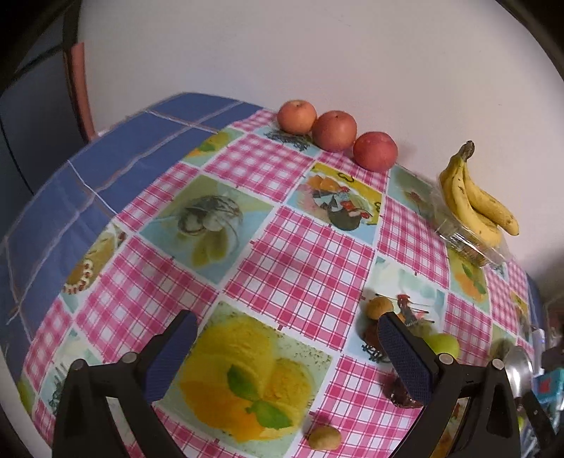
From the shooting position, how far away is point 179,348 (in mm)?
80

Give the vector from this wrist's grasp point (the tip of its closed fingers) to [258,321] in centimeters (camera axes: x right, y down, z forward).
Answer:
(-2.4, 3.0, 5.0)

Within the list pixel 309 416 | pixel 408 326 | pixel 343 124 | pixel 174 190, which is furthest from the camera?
pixel 343 124

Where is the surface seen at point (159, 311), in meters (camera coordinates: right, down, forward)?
(-0.115, 0.059, 0.167)

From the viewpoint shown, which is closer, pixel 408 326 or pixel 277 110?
pixel 408 326

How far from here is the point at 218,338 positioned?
167mm

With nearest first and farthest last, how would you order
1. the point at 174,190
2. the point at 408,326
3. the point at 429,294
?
the point at 408,326
the point at 429,294
the point at 174,190

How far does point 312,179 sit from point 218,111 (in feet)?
0.933

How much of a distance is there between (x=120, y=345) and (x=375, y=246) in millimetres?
293

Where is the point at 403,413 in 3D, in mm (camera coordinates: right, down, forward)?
(119, 168, 146)

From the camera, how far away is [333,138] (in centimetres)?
31.6

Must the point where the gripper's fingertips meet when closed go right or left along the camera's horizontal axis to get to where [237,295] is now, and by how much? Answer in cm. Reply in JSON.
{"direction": "left", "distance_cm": 4.3}

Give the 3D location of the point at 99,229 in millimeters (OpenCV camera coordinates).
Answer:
(-229, -23, 193)

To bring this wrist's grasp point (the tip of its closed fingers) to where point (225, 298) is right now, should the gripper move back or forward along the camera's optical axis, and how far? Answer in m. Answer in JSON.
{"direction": "forward", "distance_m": 0.055}

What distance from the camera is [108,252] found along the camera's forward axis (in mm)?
183

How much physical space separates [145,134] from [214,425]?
45.5cm

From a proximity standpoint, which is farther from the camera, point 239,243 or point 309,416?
point 239,243

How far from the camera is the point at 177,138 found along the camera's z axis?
0.306 metres

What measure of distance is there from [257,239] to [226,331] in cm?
10.0

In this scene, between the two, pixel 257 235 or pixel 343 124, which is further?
pixel 343 124

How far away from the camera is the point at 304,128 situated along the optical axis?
336 mm

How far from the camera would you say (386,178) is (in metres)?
0.342

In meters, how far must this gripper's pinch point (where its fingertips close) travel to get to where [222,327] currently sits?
0.077

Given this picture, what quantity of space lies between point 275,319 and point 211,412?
0.103m

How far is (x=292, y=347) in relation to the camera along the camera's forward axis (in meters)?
0.173

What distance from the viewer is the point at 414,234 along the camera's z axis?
268 millimetres

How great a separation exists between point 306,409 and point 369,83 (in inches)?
19.06
